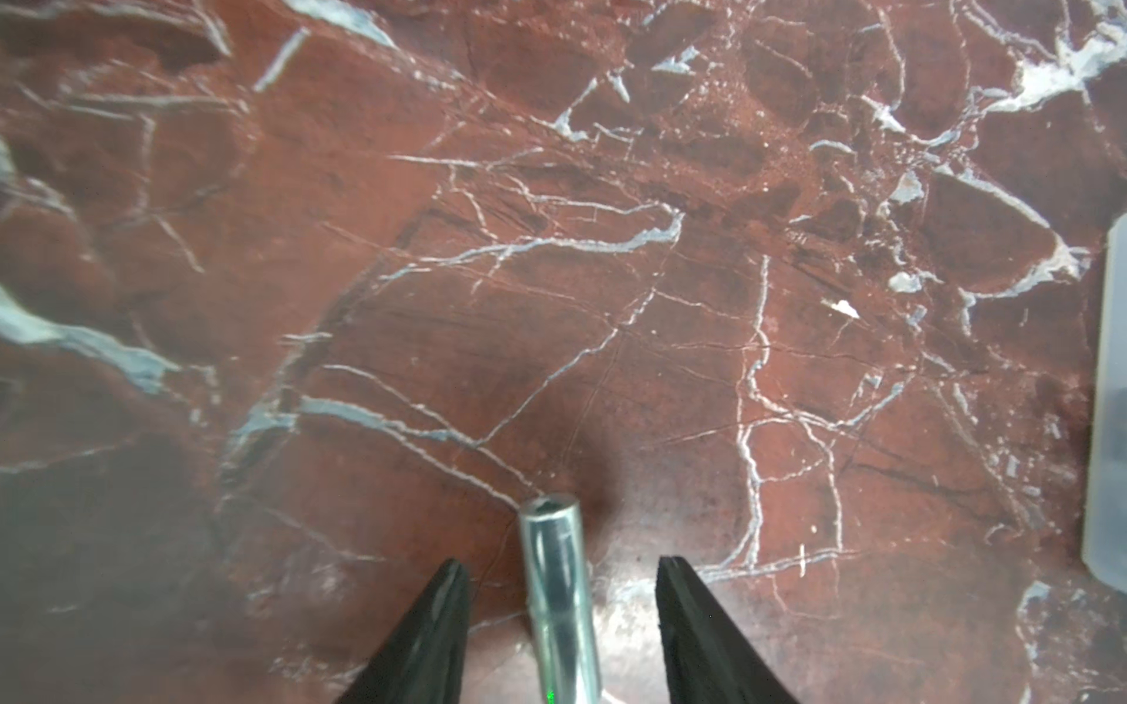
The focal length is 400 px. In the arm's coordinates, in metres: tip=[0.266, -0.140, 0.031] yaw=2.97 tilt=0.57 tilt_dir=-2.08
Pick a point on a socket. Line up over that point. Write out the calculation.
Socket: pixel (559, 597)
Going straight down, the gripper lands at: (558, 563)
Error right in the picture ≈ 0.000 m
Error up in the picture ≈ -0.008 m
Picture right, in the arm's axes = (cos(yaw), sin(yaw)) = (cos(2.97), sin(2.97)) = (-0.985, 0.171)
Picture up, in the arm's axes = (-sin(yaw), cos(yaw)) = (-0.171, -0.985)
Move = error right * picture right + error up * picture up = 0.000 * (-0.985, 0.171) + (-0.008) * (-0.171, -0.985) = (0.001, 0.008) m
New position = tip + move = (0.266, -0.140) + (0.001, 0.008) = (0.267, -0.132) m
Length of the move = sqrt(0.001^2 + 0.008^2) = 0.008 m
Lined up to begin with (within 0.02 m)? 0.008 < 0.02, so yes
